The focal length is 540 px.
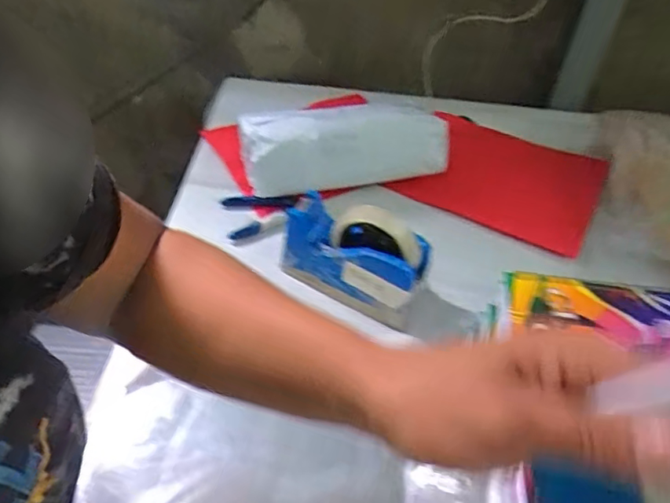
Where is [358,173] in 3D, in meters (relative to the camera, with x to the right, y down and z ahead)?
(0.031, -0.100, 0.696)

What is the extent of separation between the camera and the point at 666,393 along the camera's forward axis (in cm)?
17.1

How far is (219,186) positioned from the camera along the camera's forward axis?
2.313ft

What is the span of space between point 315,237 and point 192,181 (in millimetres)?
225

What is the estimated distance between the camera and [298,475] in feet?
1.508

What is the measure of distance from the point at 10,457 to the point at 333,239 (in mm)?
403

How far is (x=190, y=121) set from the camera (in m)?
1.102

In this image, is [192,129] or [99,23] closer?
[99,23]

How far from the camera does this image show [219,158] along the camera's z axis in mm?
744

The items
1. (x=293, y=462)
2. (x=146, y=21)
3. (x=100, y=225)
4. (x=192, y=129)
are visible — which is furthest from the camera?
(x=192, y=129)

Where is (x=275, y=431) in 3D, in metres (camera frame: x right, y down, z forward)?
(-0.052, 0.157, 0.477)

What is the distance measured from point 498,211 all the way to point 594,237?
225 millimetres

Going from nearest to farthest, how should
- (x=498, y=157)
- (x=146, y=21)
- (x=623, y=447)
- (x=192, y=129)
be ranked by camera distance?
1. (x=623, y=447)
2. (x=498, y=157)
3. (x=146, y=21)
4. (x=192, y=129)

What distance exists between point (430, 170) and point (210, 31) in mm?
522

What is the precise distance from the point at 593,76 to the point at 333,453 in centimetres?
83.9

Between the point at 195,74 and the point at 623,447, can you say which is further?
the point at 195,74

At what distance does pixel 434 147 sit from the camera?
69.1cm

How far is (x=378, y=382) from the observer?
215 mm

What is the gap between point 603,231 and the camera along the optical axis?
65.8 cm

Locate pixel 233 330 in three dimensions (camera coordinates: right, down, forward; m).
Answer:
(-0.051, 0.040, 0.278)

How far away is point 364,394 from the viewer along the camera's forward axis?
0.219 meters

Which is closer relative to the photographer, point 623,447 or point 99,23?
point 623,447

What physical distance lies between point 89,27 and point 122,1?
0.288 ft
